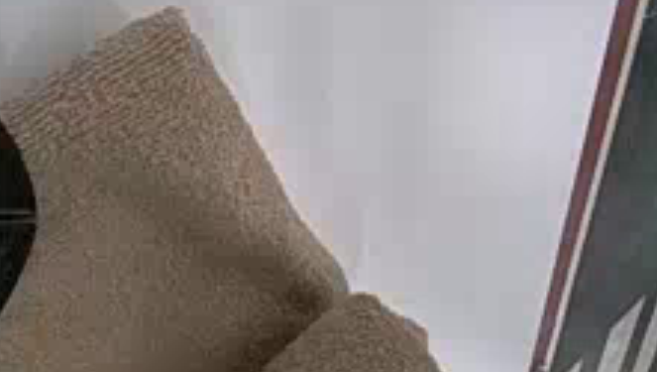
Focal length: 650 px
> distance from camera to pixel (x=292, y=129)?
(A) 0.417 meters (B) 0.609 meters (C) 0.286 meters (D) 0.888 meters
C
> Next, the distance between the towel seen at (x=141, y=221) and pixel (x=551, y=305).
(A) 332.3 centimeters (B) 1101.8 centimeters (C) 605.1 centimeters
A
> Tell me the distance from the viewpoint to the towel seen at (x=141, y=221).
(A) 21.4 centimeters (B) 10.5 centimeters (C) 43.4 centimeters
A
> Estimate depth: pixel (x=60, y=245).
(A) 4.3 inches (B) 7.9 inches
B
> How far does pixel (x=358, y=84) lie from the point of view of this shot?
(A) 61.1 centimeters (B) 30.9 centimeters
B
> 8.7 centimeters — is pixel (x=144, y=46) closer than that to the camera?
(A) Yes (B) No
B
